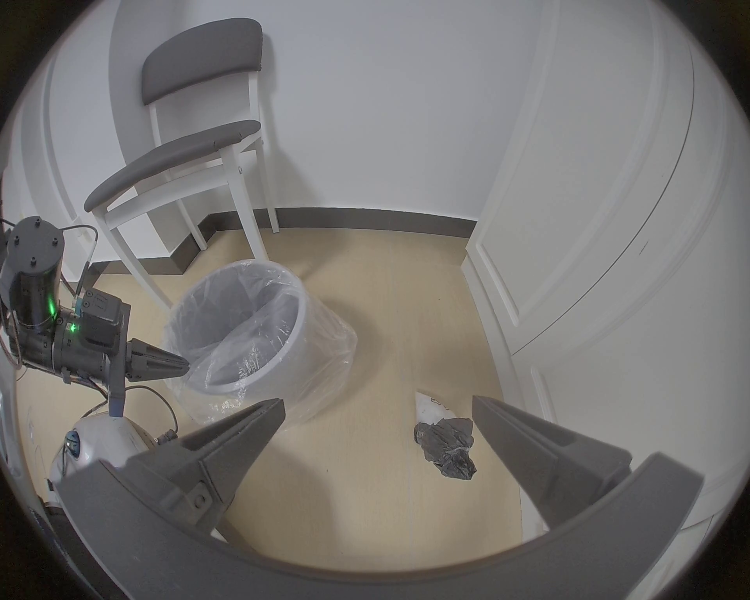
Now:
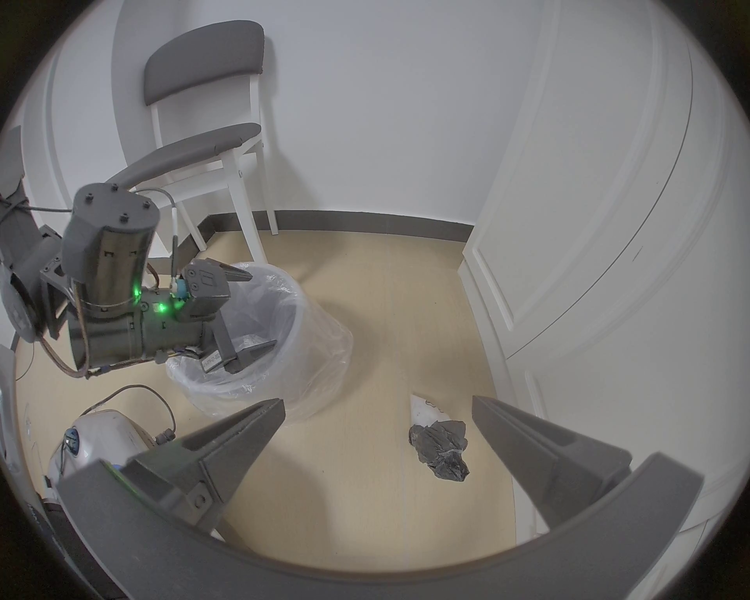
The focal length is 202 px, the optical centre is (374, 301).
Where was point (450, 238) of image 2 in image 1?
[453, 234]
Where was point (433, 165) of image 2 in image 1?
[434, 161]
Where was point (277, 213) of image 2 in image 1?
[278, 211]
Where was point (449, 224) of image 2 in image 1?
[452, 219]
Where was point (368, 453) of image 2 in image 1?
[373, 452]
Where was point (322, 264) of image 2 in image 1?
[324, 261]
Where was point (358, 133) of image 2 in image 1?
[359, 129]
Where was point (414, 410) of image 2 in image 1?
[419, 408]
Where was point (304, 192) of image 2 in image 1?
[305, 189]
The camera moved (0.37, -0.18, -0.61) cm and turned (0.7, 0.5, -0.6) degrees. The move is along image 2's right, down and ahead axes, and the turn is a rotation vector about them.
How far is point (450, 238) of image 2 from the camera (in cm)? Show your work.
Same point in image 1: (453, 234)
Lens distortion: small
Without the rotation = (453, 234) rotated by (-0.7, -0.5, 0.6) degrees = (451, 238)
Shift in x = 451 - 450 = 1 px, too small to triangulate
Depth by eye ≈ 86.6 cm
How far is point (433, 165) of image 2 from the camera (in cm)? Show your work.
Same point in image 1: (434, 161)
Lens distortion: too large to triangulate
Depth by eye ≈ 61.9 cm
